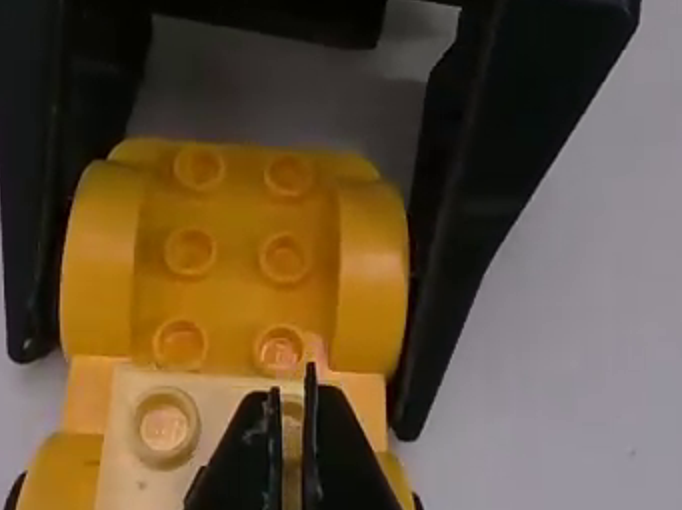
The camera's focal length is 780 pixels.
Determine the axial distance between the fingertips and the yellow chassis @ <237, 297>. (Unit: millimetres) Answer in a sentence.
The forward offset of the yellow chassis @ <237, 297> from the gripper's fingertips along the tool axis is 33 millimetres.
